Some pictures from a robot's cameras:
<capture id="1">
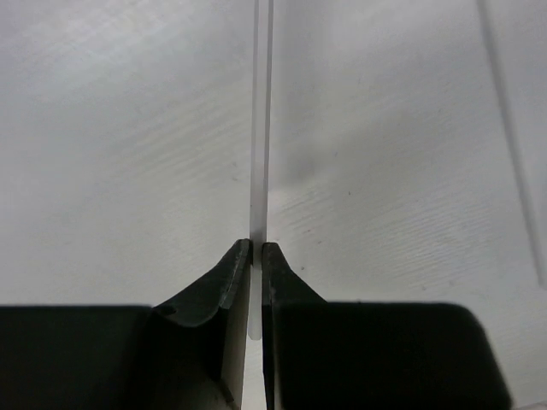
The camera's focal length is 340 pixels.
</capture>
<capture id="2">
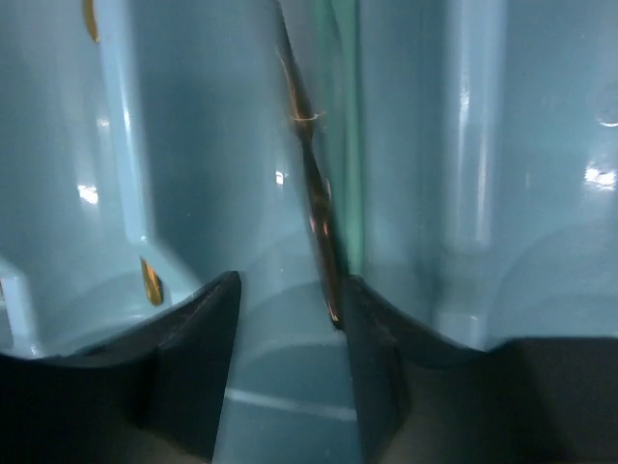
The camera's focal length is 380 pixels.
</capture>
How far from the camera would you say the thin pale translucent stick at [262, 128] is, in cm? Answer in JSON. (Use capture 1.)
{"estimate_cm": 16.5}
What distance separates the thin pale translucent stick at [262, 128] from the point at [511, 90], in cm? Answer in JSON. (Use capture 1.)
{"estimate_cm": 12.0}
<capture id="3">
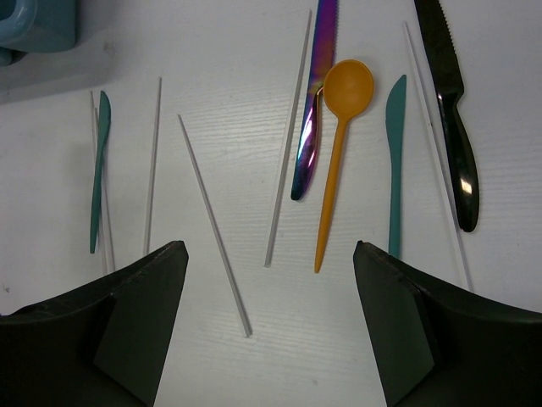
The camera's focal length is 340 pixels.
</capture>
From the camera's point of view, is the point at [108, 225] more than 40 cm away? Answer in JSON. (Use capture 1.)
{"estimate": false}
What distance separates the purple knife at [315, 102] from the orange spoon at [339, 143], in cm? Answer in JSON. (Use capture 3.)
{"estimate_cm": 4.4}
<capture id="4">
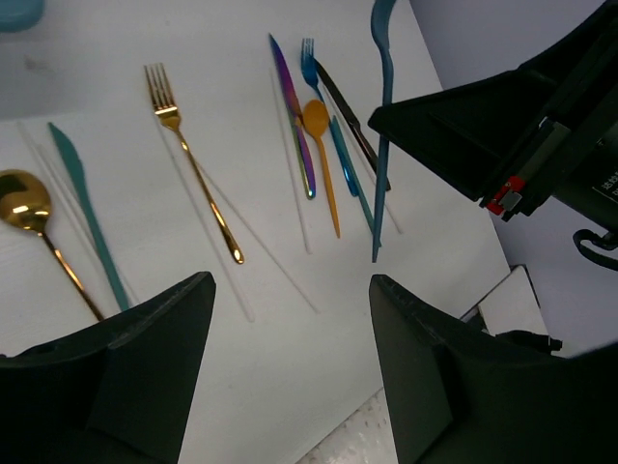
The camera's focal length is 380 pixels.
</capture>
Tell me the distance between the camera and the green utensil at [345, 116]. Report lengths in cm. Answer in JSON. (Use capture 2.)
{"estimate_cm": 17.4}
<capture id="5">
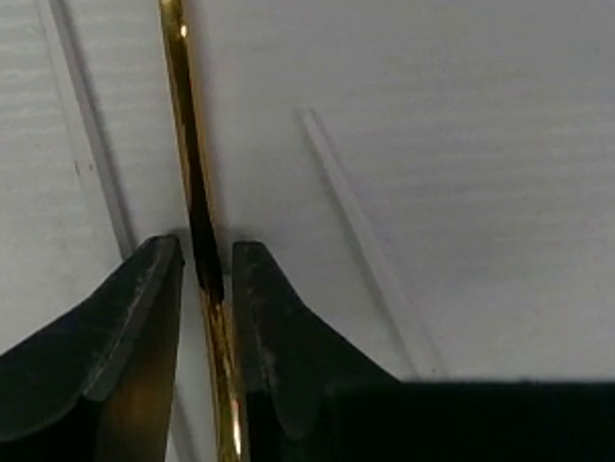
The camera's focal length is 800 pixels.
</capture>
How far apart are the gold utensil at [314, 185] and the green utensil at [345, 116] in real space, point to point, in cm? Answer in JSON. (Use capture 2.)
{"estimate_cm": 3.5}
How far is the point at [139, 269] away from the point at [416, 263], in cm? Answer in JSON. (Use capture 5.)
{"estimate_cm": 5.5}
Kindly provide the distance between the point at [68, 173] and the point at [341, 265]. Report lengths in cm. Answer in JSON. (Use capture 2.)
{"estimate_cm": 16.5}
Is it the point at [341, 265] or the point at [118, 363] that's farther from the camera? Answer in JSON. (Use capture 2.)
{"estimate": "point at [341, 265]"}
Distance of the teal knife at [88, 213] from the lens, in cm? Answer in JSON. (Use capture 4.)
{"estimate_cm": 31.8}
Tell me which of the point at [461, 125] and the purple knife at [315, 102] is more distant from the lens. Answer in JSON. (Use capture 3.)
{"estimate": "purple knife at [315, 102]"}
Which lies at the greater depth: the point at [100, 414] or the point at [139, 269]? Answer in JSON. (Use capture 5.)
{"estimate": "point at [139, 269]"}
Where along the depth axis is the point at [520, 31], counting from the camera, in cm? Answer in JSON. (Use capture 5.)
{"estimate_cm": 13.7}
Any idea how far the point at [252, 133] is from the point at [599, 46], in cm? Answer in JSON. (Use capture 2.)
{"estimate_cm": 14.3}
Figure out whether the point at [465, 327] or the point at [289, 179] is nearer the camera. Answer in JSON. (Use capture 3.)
{"estimate": "point at [465, 327]"}
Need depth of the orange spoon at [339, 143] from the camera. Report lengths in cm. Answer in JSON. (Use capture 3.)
{"estimate_cm": 27.4}
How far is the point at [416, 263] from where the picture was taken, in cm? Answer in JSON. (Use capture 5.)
{"estimate_cm": 15.3}
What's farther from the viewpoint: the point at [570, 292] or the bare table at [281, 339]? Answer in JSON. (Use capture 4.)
{"estimate": "point at [570, 292]"}
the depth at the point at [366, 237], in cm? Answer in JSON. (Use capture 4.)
{"estimate_cm": 50.1}
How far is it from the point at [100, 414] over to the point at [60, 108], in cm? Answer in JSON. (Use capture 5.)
{"estimate_cm": 7.9}
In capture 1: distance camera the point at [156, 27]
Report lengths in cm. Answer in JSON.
{"estimate_cm": 14.5}
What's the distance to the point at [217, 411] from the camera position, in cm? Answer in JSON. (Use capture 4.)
{"estimate_cm": 34.9}
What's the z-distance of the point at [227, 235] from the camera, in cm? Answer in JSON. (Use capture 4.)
{"estimate_cm": 38.9}
